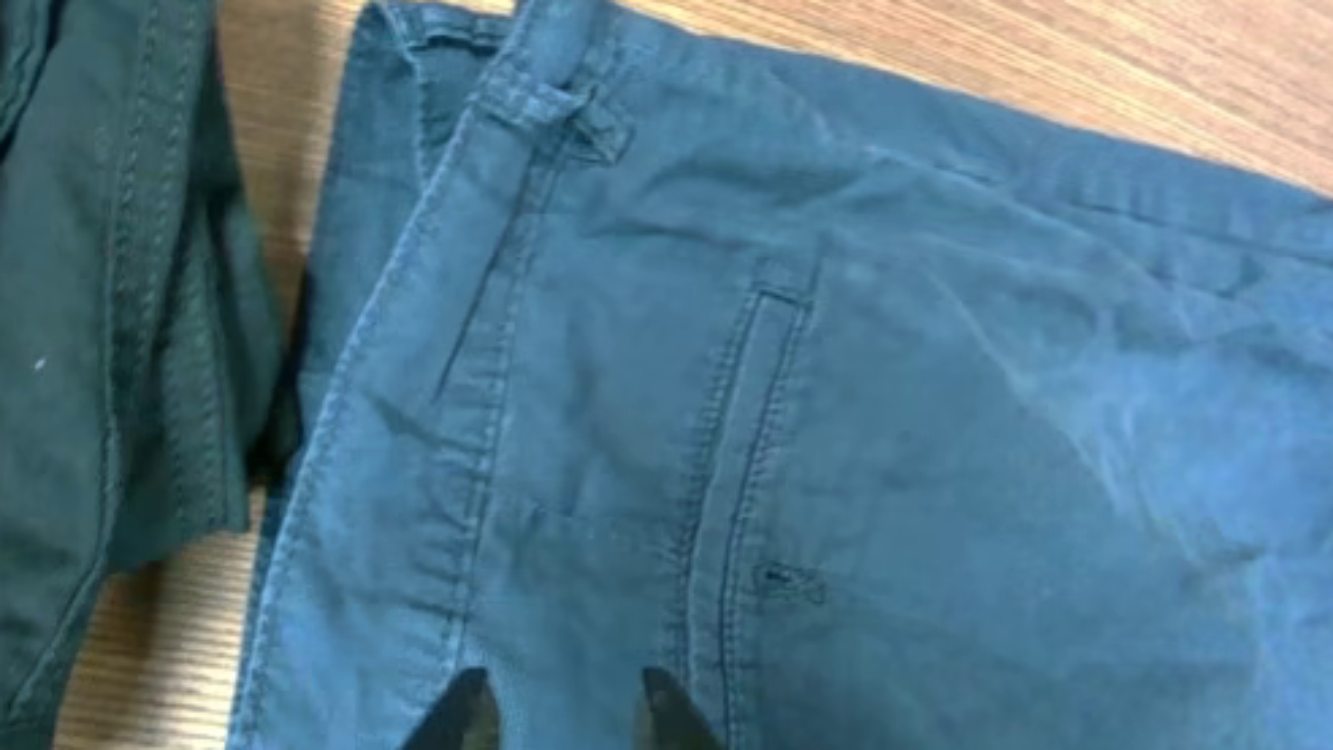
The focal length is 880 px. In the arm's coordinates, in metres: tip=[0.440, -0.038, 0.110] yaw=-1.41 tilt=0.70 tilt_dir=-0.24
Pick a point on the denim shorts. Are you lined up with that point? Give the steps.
Denim shorts: pixel (871, 399)
Going straight down, the gripper lands at: (415, 632)
Error right in the picture ≈ 0.131 m
Error up in the picture ≈ 0.063 m
Picture right, in the arm's axes = (cos(yaw), sin(yaw)) = (cos(-1.41), sin(-1.41)) = (0.160, -0.987)
Picture up, in the arm's axes = (-sin(yaw), cos(yaw)) = (0.987, 0.160)
Move = error right × picture right + error up × picture up = 0.131 × (0.160, -0.987) + 0.063 × (0.987, 0.160) = (0.083, -0.119) m
Target = tip + move = (0.440, -0.038) + (0.083, -0.119) = (0.523, -0.157) m
Length of the move = √(0.083² + (-0.119)²) = 0.145 m
Lined up (within 0.02 m)? 0.145 ≥ 0.02, so no
